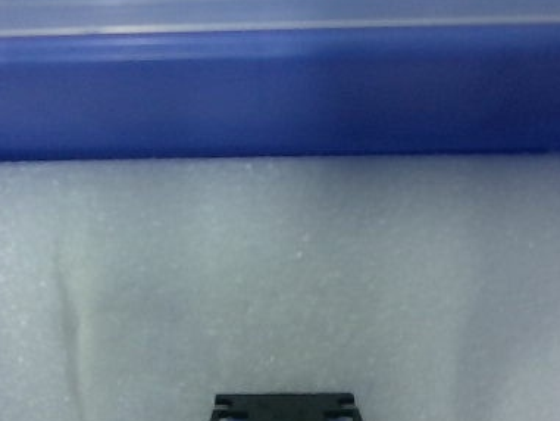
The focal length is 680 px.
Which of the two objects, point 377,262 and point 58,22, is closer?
point 58,22

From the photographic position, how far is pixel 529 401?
16.4 centimetres

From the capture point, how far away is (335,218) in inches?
6.24

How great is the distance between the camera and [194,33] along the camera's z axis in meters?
0.115

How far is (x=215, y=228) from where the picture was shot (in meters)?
0.158

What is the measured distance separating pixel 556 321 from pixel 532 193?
3.1 centimetres

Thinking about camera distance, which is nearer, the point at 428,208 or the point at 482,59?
the point at 482,59

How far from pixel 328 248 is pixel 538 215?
49 millimetres

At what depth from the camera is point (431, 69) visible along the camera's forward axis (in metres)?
0.125

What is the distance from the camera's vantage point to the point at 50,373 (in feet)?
0.527

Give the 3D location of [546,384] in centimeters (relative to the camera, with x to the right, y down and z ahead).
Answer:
(6.3, 4.1, 16.4)

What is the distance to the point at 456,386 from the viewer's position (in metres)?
0.163

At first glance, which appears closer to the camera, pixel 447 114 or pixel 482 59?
pixel 482 59

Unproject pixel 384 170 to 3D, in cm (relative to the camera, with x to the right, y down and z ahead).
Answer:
(2.4, -0.9, 15.8)

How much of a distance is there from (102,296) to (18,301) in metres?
0.020

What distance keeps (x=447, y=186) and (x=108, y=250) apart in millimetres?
80

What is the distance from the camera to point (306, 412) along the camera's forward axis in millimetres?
150

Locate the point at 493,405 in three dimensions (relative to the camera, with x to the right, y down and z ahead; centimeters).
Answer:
(5.1, 4.6, 16.4)

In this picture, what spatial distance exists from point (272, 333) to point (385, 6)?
0.080 m

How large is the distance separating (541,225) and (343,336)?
0.052 m

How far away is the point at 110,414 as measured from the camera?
6.38 inches
